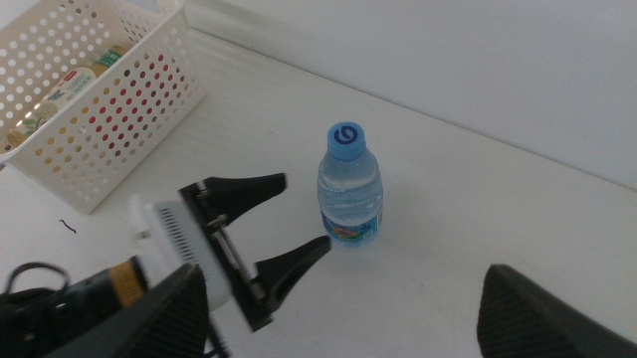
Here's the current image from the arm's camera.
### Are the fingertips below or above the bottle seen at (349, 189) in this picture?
The fingertips appear below the bottle seen at (349, 189) in the picture.

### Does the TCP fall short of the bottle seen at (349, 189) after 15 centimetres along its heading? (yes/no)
Yes.

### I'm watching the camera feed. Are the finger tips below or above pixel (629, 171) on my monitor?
In the camera image, the finger tips are below pixel (629, 171).

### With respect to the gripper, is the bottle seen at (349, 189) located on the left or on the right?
Confirmed: right.

